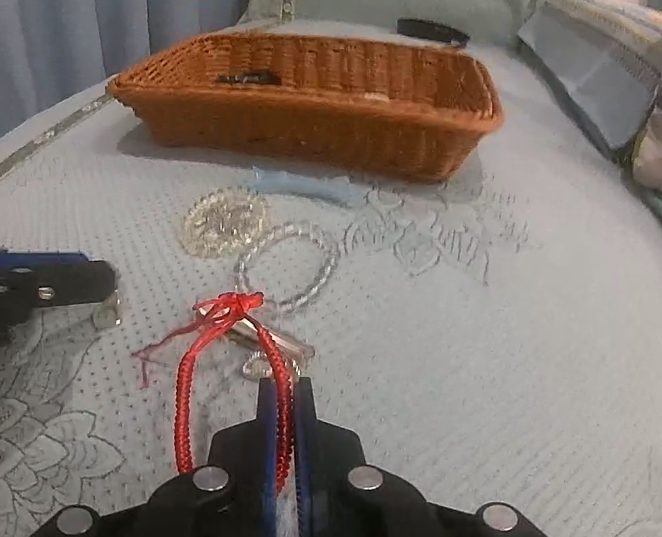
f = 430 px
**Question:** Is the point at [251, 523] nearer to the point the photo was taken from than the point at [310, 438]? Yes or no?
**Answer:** yes

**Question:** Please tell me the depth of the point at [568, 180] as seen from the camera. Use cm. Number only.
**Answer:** 35.3

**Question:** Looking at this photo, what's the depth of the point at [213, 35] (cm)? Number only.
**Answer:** 40.0

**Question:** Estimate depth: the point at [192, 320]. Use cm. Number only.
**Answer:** 19.1

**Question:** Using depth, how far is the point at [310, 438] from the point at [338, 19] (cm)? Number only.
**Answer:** 118.2

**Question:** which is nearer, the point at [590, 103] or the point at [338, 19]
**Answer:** point at [590, 103]

